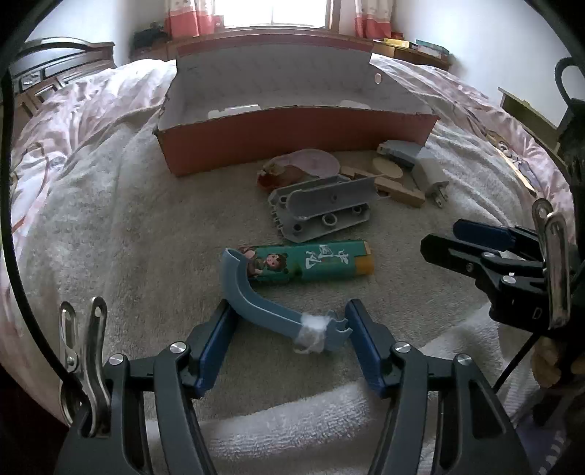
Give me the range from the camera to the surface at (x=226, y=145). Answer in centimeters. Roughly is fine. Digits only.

16

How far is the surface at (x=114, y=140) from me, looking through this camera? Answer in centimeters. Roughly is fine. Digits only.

20

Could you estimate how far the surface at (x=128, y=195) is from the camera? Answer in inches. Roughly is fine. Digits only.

6

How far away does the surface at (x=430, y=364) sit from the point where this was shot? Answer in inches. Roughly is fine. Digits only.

3

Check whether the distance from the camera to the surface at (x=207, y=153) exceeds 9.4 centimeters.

yes

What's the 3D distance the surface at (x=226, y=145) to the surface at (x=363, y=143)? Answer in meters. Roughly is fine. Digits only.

0.13

